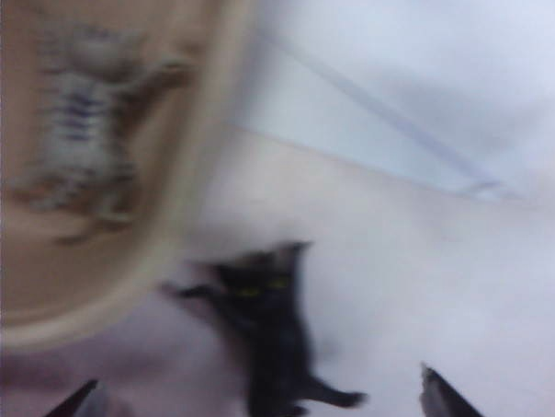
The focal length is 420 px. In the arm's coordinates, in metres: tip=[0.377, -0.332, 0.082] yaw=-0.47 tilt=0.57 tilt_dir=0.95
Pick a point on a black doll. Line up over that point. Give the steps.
Black doll: at (266, 322)
Where the gripper would land: (260, 350)
Gap right in the picture ≈ 0.001 m
Gap up in the picture ≈ 0.009 m
Picture right, in the arm's axes = (cos(yaw), sin(yaw)) = (cos(-0.47), sin(-0.47)) = (0.892, -0.453)
Picture up, in the arm's axes = (-sin(yaw), cos(yaw)) = (0.453, 0.892)
Move = gap right × picture right + gap up × picture up = 0.001 × (0.892, -0.453) + 0.009 × (0.453, 0.892) = (0.005, 0.008) m
New position = tip + move = (0.377, -0.332) + (0.005, 0.008) = (0.382, -0.324) m
Length of the move = √(0.005² + 0.008²) = 0.009 m
Lined up before moving (within 0.02 m)? 0.009 < 0.02, so yes
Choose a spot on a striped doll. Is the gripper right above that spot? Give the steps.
Striped doll: at (86, 136)
Where the gripper would land: (260, 350)
Gap right in the picture ≈ -0.050 m
Gap up in the picture ≈ 0.061 m
Picture right, in the arm's axes = (cos(yaw), sin(yaw)) = (cos(-0.47), sin(-0.47)) = (0.892, -0.453)
Picture up, in the arm's axes = (-sin(yaw), cos(yaw)) = (0.453, 0.892)
Move = gap right × picture right + gap up × picture up = -0.050 × (0.892, -0.453) + 0.061 × (0.453, 0.892) = (-0.017, 0.077) m
New position = tip + move = (0.377, -0.332) + (-0.017, 0.077) = (0.360, -0.255) m
Length of the move = √((-0.017)² + 0.077²) = 0.079 m
Lined up (within 0.02 m)? 0.079 ≥ 0.02, so no
